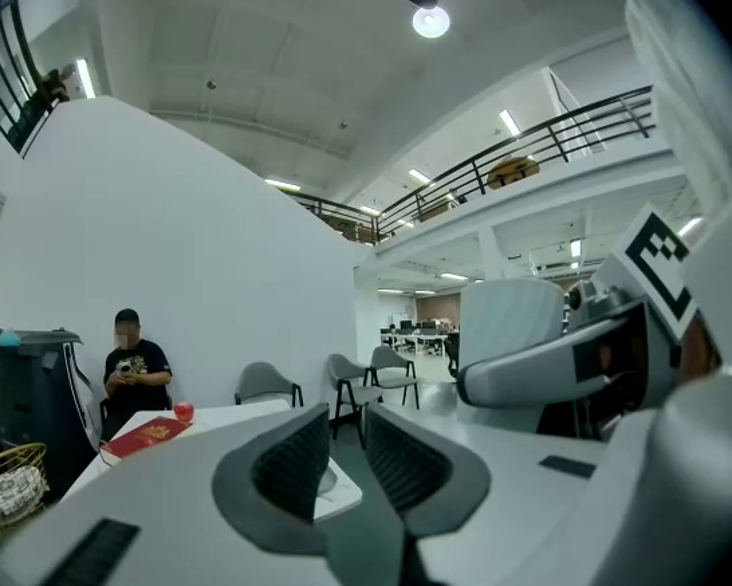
Q1. Which is the far one, point (303, 276) or the white table at (204, 421)? Tell me briefly.
A1. Point (303, 276).

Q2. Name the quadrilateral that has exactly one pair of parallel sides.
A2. A trapezoid (or trapezium)

Q3. Along the viewing direction, how far away is point (413, 276)? Answer in m. Tell me briefly.
A3. Close to 5.75 m.

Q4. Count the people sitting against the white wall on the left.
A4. There is one person sitting there.

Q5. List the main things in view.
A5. Chairs, tables, a seated person, a red book-like item, a small round red object, a robot arm, gripper jaws, railings, ceiling lights

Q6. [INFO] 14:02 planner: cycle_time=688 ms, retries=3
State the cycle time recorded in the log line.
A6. The recorded cycle time is 688 ms.

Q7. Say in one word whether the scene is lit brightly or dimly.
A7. Brightly

